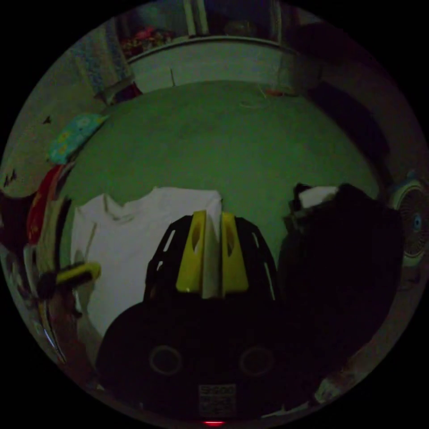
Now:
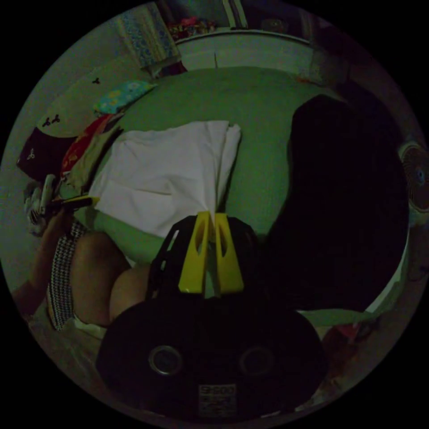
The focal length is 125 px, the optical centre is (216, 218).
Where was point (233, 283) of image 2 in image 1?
on the gripper
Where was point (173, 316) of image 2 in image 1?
on the gripper
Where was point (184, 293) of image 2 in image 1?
on the gripper
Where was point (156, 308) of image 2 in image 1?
on the gripper
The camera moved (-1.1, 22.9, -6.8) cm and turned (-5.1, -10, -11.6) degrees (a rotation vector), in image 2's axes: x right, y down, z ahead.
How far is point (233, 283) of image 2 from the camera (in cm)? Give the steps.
In image 1: it moves with the camera, so can't triangulate
Depth ≈ 6.3 cm
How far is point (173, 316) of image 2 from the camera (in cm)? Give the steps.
In image 1: it moves with the camera, so can't triangulate
Depth ≈ 4.2 cm
